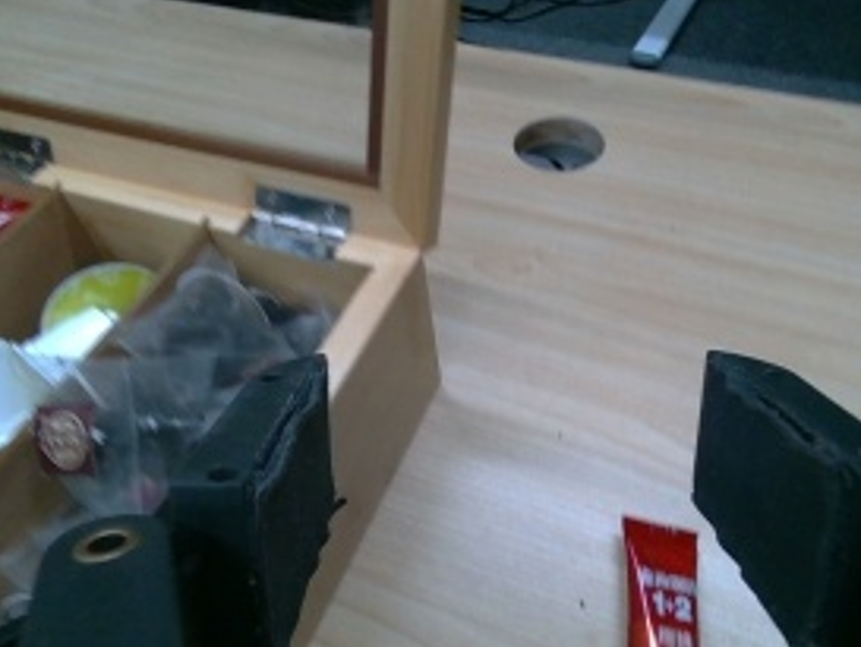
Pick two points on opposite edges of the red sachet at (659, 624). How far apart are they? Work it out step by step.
Actual span ≈ 2.1 cm
Opposite edges: (633, 625), (699, 624)
Span in the image = √((699 - 633)² + (625 - 624)²) = 66 px
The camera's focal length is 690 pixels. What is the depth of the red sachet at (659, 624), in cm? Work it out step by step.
Distance from the camera = focal length · actual span / span in the image = 690 · 2.1 / 66 = 22.0 cm
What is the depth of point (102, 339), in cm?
20.7
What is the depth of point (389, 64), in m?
0.206
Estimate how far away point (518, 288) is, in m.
0.314
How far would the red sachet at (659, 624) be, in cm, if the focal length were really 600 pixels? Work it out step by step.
Distance from the camera = focal length · actual span / span in the image = 600 · 2.1 / 66 = 19.1 cm
